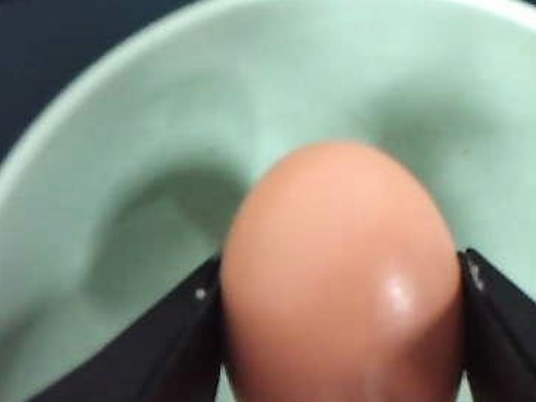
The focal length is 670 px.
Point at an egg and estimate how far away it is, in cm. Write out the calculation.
Position in the image: (341, 269)
Opposite edges: (223, 303), (460, 303)
Apparent size = 460 − 223 = 237 px
Physical size ≈ 3.9 cm
Depth = focal length × physical size ÷ apparent size = 670 × 3.9 ÷ 237 = 11.0 cm
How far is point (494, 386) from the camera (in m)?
0.099
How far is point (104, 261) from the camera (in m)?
0.134
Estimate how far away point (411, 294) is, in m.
0.105
